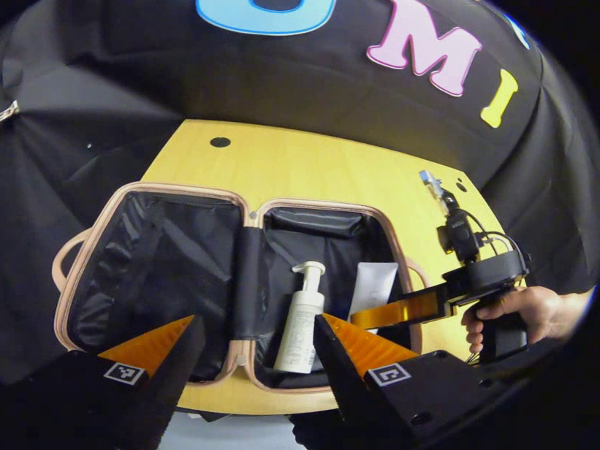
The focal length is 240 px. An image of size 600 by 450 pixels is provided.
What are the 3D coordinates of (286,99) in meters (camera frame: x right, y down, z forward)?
(-0.023, -0.366, 0.524)

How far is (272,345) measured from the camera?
0.28 meters

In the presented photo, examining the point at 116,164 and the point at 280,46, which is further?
the point at 116,164

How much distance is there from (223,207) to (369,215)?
0.25 m

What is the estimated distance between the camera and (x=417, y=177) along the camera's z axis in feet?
2.18

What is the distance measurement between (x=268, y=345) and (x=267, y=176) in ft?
1.28

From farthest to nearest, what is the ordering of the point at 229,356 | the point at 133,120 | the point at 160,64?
the point at 133,120
the point at 160,64
the point at 229,356

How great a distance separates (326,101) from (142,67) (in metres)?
0.49

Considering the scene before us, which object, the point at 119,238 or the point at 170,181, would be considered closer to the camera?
the point at 119,238

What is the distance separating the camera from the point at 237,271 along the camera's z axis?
0.27 m

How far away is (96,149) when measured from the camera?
1.528ft

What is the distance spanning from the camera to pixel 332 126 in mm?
618

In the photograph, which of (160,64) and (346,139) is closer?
(160,64)

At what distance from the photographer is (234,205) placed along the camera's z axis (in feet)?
1.16

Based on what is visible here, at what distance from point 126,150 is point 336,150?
659mm

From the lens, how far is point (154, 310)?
229 mm

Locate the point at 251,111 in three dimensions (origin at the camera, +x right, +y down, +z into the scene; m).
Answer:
(-0.120, -0.351, 0.556)

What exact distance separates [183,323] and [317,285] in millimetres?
238

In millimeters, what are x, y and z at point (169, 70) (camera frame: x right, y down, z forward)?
(-296, -428, 380)

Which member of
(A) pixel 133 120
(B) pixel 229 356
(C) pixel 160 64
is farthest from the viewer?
(A) pixel 133 120

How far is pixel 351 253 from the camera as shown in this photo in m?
0.41

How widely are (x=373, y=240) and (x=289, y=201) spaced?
0.557ft

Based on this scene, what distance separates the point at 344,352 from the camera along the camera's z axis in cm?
9.6
